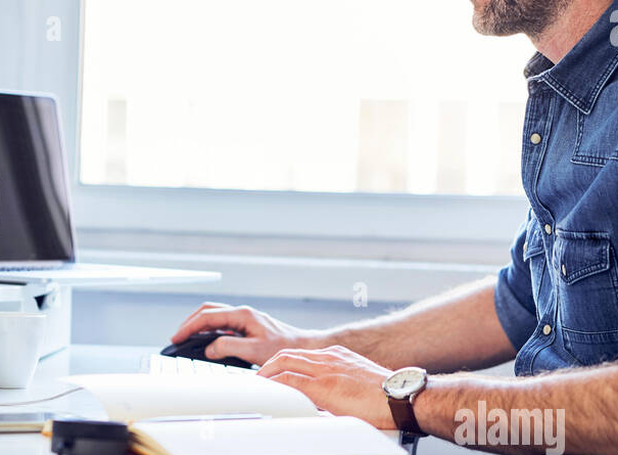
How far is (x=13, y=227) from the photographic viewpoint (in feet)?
5.32

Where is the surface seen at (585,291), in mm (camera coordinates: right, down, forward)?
(289, 67, 1195)

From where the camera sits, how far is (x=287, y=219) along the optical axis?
2073 millimetres

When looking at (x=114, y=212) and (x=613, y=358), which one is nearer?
(x=613, y=358)

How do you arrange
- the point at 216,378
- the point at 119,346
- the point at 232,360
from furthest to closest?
the point at 119,346, the point at 232,360, the point at 216,378

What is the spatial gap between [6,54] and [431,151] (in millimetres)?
828

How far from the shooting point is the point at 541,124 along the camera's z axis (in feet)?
4.39

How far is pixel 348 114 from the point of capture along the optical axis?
6.90ft

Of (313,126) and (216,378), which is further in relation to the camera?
(313,126)

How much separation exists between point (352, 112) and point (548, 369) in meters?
0.94

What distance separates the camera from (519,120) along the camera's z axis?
210 centimetres

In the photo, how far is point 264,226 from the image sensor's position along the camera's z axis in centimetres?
207

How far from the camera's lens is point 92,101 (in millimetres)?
2106

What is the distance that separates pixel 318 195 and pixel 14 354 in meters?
1.01

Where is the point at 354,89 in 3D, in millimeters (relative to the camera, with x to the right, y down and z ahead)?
(86, -261, 2105)

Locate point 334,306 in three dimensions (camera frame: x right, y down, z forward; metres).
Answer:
(0.04, 0.14, 1.98)

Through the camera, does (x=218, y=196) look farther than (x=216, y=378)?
Yes

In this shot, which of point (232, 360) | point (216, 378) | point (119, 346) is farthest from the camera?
point (119, 346)

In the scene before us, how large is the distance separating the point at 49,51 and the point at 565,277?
121cm

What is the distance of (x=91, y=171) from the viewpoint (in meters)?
2.10

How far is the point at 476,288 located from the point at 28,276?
0.64 metres

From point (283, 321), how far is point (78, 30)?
68 cm

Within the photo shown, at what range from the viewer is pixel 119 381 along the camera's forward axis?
0.99 meters
